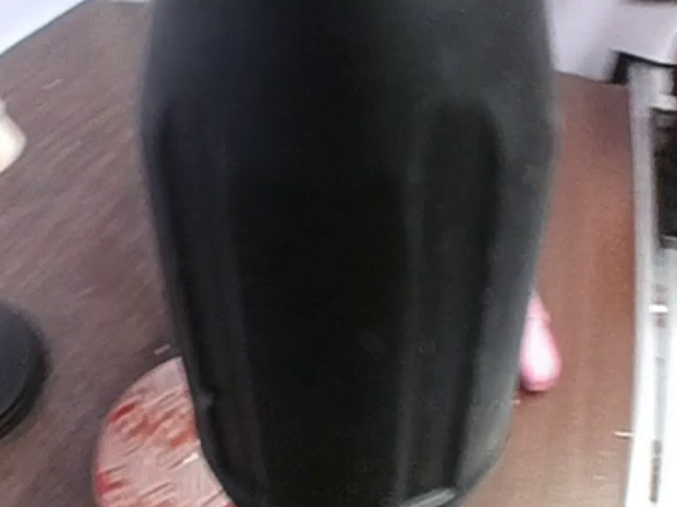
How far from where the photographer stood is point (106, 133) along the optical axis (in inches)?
20.44

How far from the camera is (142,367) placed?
0.349m

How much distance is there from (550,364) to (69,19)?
702mm

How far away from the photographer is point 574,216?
44.5cm

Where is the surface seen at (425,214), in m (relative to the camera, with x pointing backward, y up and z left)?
(-0.040, 0.003, -0.006)

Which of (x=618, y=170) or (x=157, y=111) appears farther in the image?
(x=618, y=170)

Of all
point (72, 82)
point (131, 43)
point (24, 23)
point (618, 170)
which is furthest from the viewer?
point (24, 23)

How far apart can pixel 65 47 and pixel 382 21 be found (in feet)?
2.397

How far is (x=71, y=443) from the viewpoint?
311mm

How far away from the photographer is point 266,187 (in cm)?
4.0

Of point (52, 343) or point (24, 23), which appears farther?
point (24, 23)

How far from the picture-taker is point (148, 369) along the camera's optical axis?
0.349 meters

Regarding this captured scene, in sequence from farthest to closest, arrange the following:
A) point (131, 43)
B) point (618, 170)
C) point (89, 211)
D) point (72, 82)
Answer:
point (131, 43), point (72, 82), point (618, 170), point (89, 211)

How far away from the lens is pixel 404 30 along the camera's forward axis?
3.5cm

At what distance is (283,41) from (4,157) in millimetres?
272

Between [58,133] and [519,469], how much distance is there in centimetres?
46.8

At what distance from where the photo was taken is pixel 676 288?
1.280ft

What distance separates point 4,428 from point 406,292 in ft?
1.122

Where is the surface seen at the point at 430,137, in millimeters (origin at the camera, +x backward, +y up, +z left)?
(-38, 7, -6)

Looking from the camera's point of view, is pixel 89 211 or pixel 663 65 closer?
pixel 89 211

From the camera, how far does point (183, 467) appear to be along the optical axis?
289 mm

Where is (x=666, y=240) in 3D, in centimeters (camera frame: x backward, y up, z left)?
(-41.7, 0.6, -24.3)

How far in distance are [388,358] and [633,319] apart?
0.379 m
